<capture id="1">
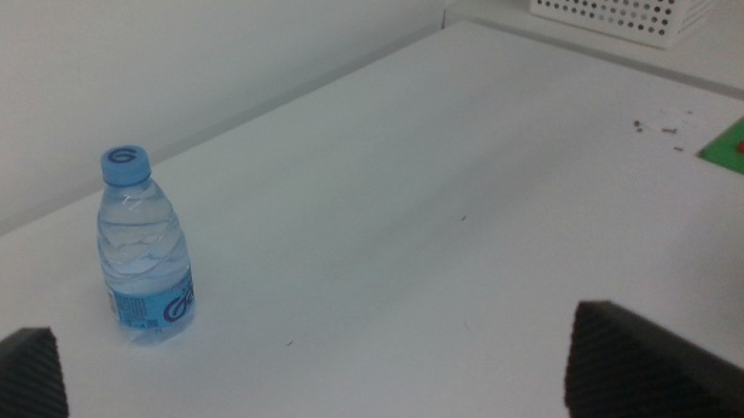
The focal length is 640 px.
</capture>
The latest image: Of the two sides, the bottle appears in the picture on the left.
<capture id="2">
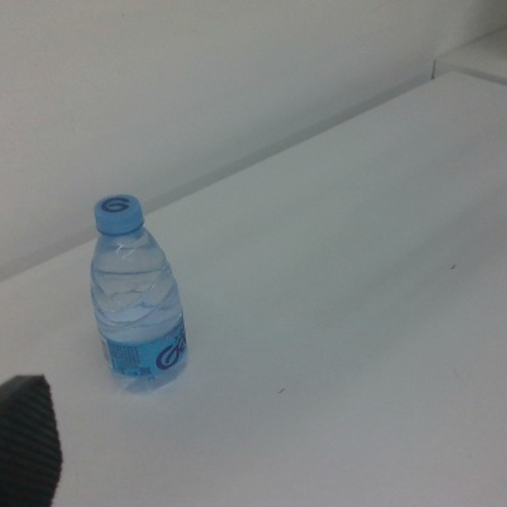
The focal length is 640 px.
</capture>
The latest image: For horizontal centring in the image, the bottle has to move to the right.
